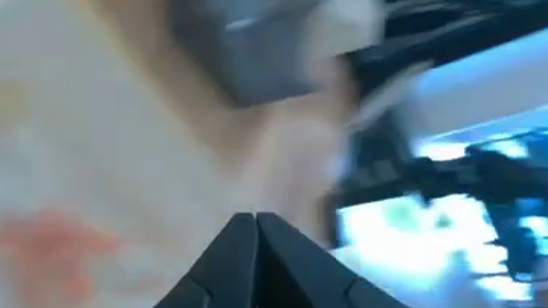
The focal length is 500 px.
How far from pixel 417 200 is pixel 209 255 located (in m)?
0.866

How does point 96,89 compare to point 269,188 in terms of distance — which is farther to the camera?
point 269,188

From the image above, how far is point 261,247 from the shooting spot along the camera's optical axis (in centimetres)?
8.8

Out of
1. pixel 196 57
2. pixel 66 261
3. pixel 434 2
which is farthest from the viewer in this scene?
pixel 434 2

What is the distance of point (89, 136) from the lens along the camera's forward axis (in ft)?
0.969

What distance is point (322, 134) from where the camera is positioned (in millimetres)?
622

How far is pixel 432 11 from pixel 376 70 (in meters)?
0.114

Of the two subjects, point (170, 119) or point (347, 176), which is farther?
point (347, 176)

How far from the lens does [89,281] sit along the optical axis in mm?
267

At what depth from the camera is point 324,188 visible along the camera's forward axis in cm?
58.3

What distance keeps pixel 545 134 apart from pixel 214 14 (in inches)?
179.26

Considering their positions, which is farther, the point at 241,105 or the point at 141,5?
the point at 241,105

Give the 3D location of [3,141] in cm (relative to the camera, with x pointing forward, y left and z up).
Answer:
(24.4, 14.1, 0.7)

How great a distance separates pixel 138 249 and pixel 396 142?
2.046 ft

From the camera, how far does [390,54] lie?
0.765m

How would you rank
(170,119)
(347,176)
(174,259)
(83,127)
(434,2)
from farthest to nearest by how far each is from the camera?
(434,2), (347,176), (170,119), (174,259), (83,127)

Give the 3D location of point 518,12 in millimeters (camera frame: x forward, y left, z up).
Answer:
(677, -317, 185)

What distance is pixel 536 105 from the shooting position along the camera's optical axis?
4386mm

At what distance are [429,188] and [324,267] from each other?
85.5 cm

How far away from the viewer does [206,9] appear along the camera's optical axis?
0.390 metres

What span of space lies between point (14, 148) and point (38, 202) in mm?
31

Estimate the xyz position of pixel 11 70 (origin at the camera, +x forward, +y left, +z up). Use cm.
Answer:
(25.9, 14.6, 4.6)

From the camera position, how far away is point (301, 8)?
551 millimetres
